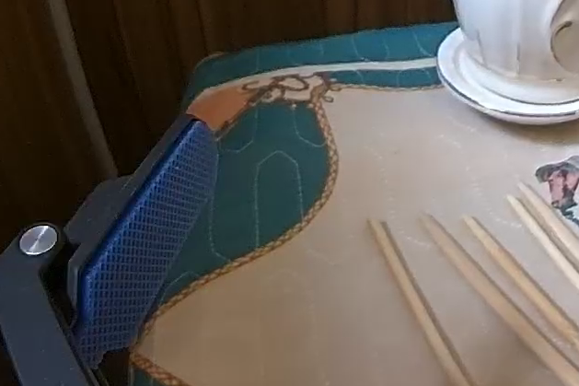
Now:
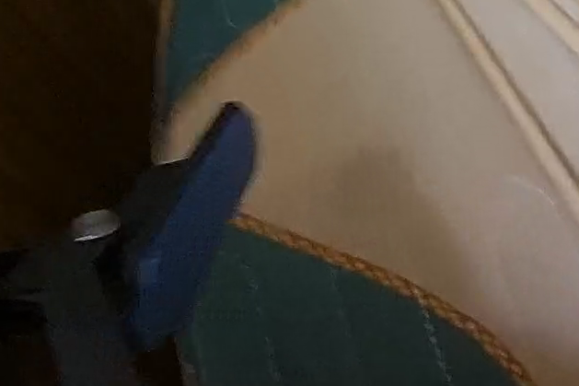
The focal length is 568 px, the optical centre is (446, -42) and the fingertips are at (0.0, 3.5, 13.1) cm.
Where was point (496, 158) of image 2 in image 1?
[419, 385]
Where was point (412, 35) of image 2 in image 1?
[365, 287]
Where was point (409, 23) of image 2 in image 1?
[363, 277]
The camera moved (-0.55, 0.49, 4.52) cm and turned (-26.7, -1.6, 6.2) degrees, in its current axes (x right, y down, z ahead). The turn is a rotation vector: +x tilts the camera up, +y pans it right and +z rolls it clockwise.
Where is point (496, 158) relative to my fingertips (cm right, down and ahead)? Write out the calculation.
In image 1: (419, 385)
Lens distortion: too large to triangulate
Estimated depth ≈ 14.1 cm
Right of the camera ≈ 1.3 cm
Down from the camera ≈ 5.2 cm
From the fingertips = (right, down, depth) - fingertips = (1.3, 5.2, 14.1) - (0.0, 3.5, 13.1) = (1.3, 1.7, 1.0) cm
Would closing now pinch that exact spot? no
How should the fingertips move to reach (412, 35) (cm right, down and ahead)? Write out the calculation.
In image 1: (365, 287)
Lens distortion: too large to triangulate
Estimated depth ≈ 16.9 cm
Right of the camera = (x - centre x) * depth / focal length = (412 - 446) * 16.9 / 568 = -1.0 cm
Down from the camera = (y - centre y) * depth / focal length = (35 - (-42)) * 16.9 / 568 = 2.3 cm
From the fingertips = (right, down, depth) - fingertips = (-1.0, 2.3, 16.9) - (0.0, 3.5, 13.1) = (-1.0, -1.2, 3.8) cm
Would closing now pinch that exact spot? no
